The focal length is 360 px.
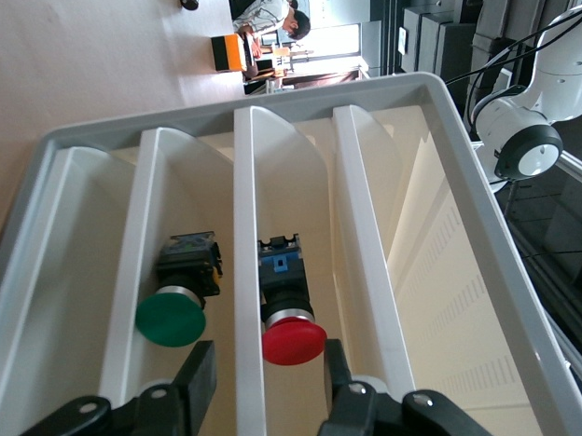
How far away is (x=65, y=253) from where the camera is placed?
0.24 metres

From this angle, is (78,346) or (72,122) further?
(72,122)

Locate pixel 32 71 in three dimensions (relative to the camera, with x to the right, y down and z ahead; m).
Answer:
(-0.187, -0.106, 0.261)

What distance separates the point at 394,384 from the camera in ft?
0.52

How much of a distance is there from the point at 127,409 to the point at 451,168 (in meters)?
0.20

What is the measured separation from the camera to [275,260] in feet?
0.73

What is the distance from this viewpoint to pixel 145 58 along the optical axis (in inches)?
18.33

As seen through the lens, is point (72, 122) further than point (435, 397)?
Yes

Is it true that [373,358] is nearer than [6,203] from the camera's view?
Yes

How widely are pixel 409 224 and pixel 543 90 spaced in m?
0.48

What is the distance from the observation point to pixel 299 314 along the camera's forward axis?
193mm

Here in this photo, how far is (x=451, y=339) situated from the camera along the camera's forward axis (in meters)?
0.26

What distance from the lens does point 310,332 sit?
18.7 cm

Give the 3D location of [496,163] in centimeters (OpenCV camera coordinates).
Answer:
(40.0, -10.6, 69.7)

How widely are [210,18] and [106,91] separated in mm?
631

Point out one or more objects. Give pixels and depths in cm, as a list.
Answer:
- red-capped button [288,306]: 19.7 cm
- drawers [365,227]: 19.8 cm
- green-capped button [176,294]: 19.6 cm

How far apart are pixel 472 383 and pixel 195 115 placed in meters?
0.26

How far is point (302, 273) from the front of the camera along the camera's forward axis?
21.3cm
